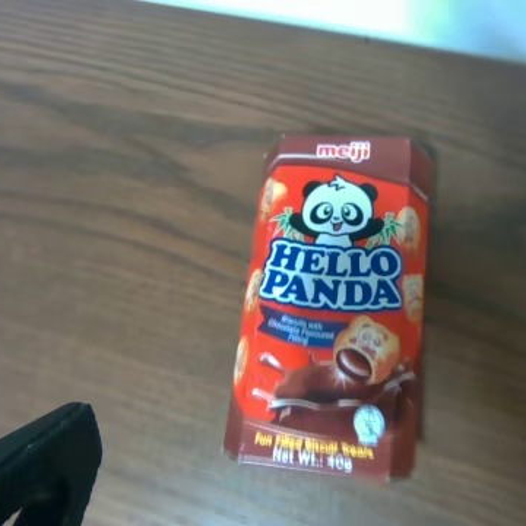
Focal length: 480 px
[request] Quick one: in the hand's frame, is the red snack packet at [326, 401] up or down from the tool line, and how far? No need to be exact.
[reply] down: 6 centimeters
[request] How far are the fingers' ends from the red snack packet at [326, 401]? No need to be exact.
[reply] 9 centimeters
